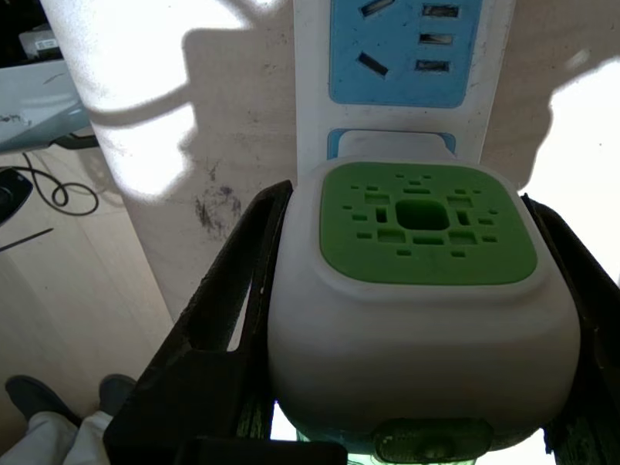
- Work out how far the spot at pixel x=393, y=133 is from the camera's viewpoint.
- 138 millimeters
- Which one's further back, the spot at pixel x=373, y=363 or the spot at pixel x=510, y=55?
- The spot at pixel x=510, y=55
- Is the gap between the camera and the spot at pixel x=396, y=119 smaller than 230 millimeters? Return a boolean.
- True
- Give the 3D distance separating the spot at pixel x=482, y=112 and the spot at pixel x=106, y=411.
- 1667 millimeters
